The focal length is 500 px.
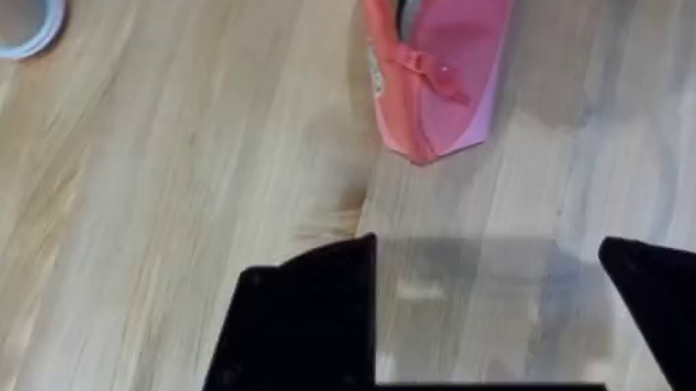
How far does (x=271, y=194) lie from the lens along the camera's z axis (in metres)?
0.384

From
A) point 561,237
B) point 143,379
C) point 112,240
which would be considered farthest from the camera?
point 112,240

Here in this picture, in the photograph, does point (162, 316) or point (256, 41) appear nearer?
point (162, 316)

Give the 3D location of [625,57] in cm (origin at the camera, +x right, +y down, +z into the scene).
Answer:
(20.4, -10.1, 35.6)

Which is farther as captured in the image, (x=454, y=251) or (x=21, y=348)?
(x=21, y=348)

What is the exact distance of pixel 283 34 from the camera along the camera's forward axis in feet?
1.330

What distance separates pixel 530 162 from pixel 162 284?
0.954 feet

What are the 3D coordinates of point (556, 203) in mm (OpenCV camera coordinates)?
(149, 6, 346)

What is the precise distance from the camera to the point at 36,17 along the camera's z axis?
1.388 ft

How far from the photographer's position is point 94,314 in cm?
39.2

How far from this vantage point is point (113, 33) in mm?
432

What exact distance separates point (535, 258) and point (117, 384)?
322mm

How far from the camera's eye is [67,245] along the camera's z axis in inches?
15.98

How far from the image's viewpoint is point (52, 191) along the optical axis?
41.6 cm

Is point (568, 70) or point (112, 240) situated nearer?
point (568, 70)

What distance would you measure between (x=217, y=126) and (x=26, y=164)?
0.164m

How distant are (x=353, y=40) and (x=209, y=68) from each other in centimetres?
11.9

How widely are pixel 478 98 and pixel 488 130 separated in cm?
2.9

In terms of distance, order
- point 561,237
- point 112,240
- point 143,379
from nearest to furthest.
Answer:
point 561,237
point 143,379
point 112,240

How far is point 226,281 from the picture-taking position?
0.379 m

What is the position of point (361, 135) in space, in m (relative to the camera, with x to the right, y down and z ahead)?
(0.011, -0.046, 0.380)

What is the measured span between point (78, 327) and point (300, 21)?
295 mm

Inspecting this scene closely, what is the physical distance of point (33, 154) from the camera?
1.394ft
